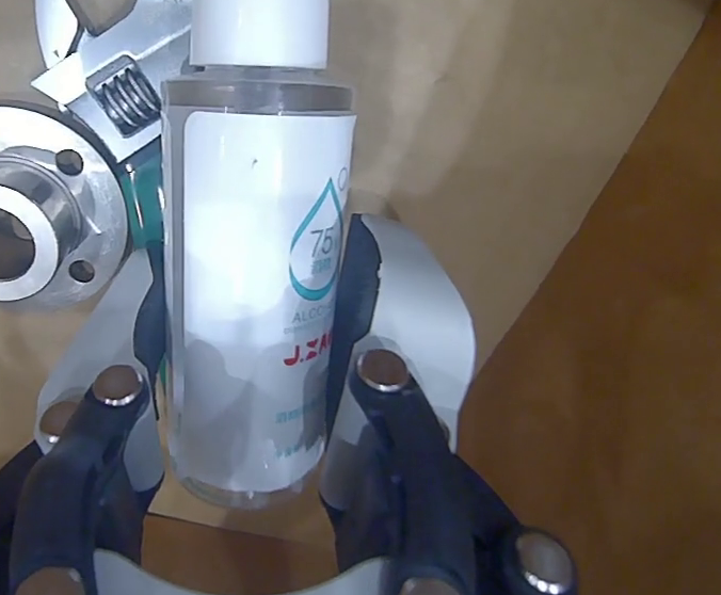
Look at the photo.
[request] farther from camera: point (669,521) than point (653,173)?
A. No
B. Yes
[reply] A
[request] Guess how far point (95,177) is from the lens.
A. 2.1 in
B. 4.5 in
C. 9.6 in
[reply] B
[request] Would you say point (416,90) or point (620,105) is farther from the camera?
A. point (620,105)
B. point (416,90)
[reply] A
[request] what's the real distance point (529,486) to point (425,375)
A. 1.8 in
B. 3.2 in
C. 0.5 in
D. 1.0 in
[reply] B
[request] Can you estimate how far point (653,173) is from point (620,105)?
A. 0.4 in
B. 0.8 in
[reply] B
